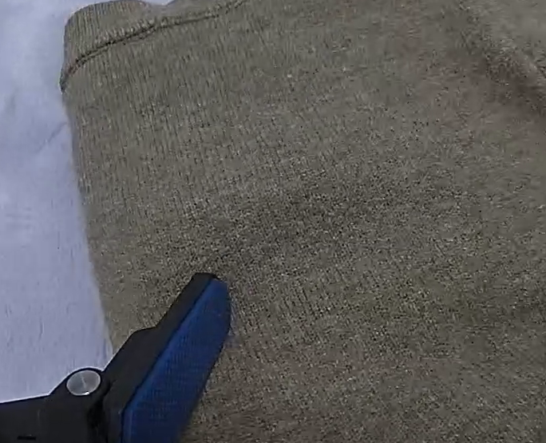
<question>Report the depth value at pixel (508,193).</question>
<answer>4.6 inches</answer>
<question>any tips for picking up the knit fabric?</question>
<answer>pinch gently, don't snag the knit</answer>
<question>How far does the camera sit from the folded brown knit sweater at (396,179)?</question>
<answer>4.8 inches</answer>
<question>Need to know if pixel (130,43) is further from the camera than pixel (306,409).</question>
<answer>yes</answer>
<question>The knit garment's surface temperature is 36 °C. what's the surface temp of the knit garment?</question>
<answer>It's 36 °C.</answer>
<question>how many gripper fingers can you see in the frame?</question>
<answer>just one</answer>
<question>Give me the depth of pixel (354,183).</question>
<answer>4.9 inches</answer>
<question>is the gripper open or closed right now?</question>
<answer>I can't tell, since only one finger is in view.</answer>
